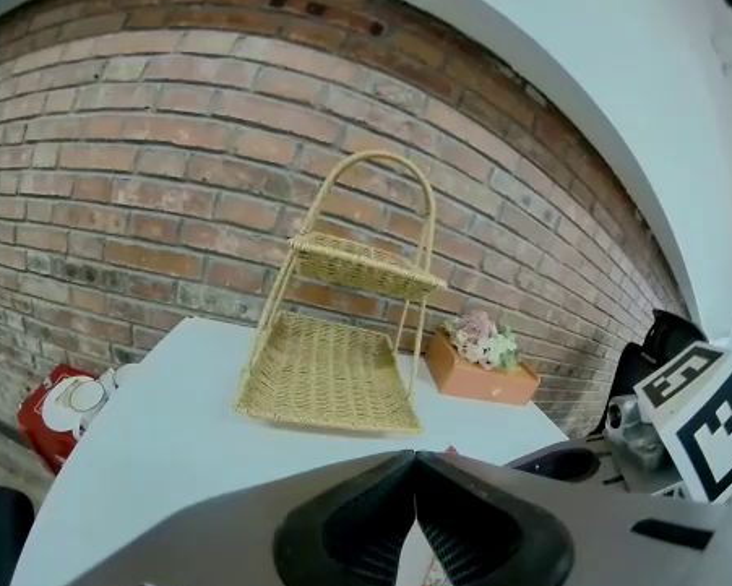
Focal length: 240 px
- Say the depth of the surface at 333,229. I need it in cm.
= 46.1
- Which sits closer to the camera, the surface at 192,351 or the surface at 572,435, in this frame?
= surface at 192,351
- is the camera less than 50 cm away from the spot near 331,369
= yes
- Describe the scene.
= A two-tier woven stand with a tall arched handle sits on a white table in front of a brick wall. To its right is an orange box with pink and white flowers, and a red item with white round shapes is off to the left. Dark gripper fingers reach in from the bottom, and black-and-white marker panels are at the right.
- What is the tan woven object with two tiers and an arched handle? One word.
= Basket
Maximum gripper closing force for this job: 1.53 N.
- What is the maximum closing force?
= The maximum closing force is 1.53 N.
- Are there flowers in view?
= Yes, there are.
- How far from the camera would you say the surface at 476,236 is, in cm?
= 50.6
